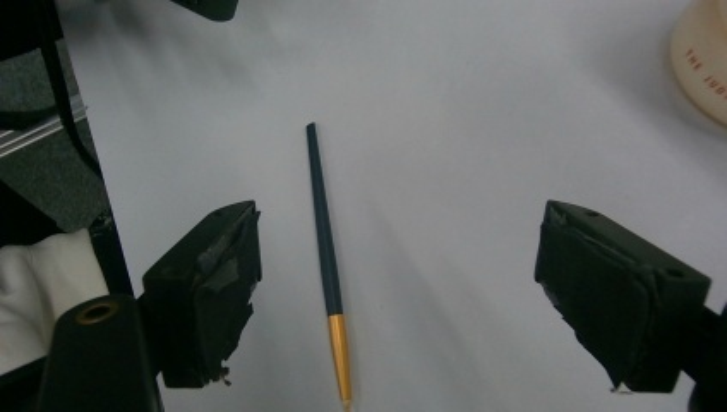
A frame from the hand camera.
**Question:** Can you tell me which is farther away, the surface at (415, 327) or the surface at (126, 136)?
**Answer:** The surface at (126, 136).

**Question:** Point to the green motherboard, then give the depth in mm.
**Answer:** Not in view.

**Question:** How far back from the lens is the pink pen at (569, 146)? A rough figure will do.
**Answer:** Pink pen not visible.

